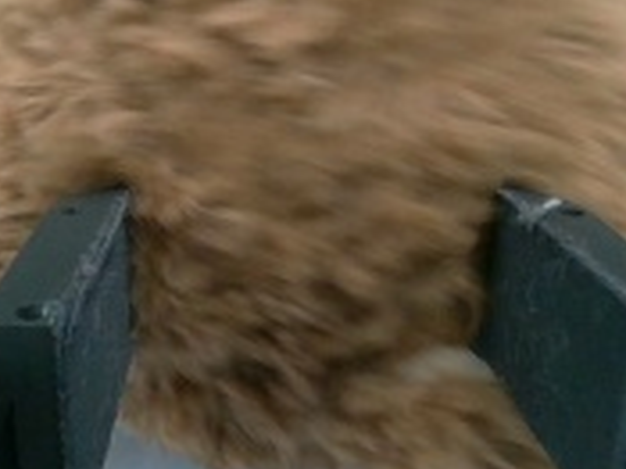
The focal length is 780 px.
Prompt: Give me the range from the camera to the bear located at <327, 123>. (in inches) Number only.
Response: 3.8

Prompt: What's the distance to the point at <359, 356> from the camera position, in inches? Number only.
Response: 3.7

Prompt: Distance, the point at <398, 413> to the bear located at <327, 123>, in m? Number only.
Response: 0.036

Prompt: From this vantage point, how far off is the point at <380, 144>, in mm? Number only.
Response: 88

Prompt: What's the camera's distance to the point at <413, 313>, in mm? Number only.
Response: 93

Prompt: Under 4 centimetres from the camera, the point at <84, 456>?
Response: No

